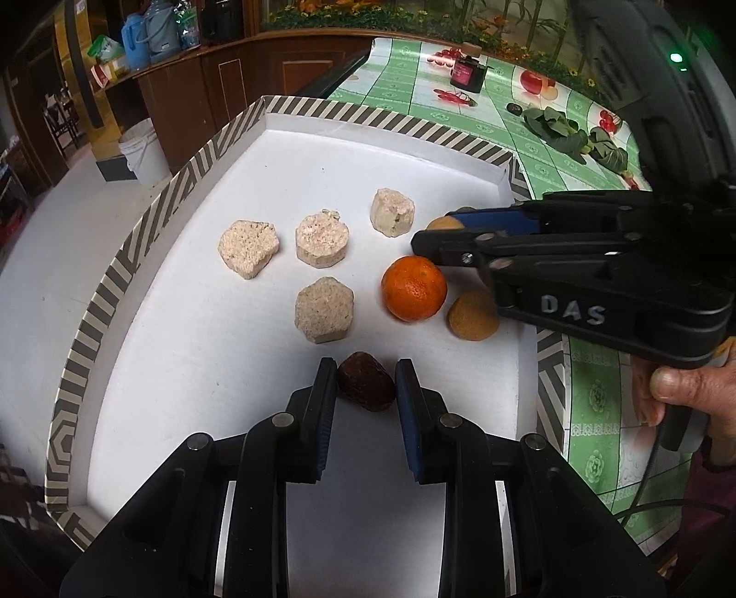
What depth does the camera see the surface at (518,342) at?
14.7 centimeters
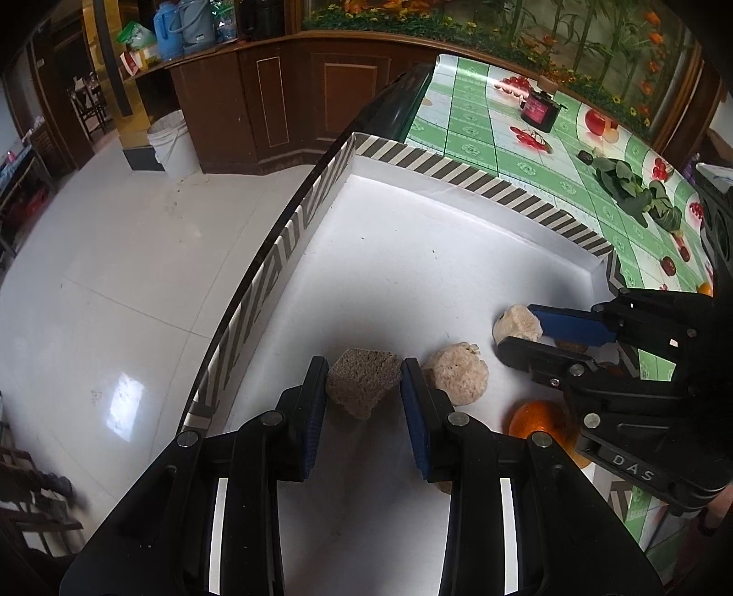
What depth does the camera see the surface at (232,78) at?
83.3 centimeters
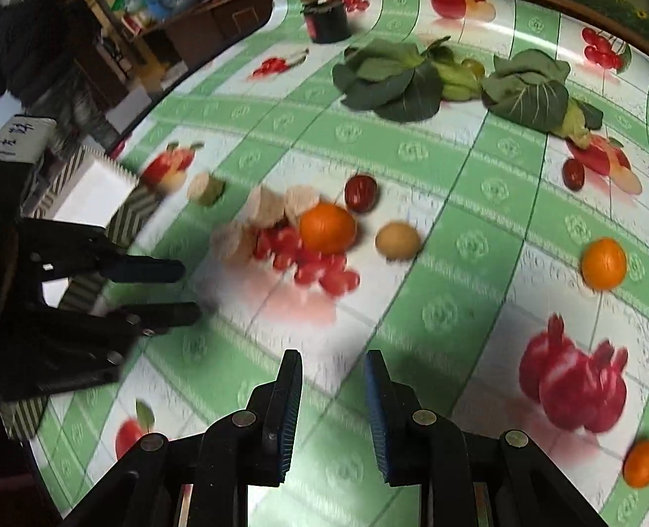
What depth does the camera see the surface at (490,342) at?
14.7 centimeters
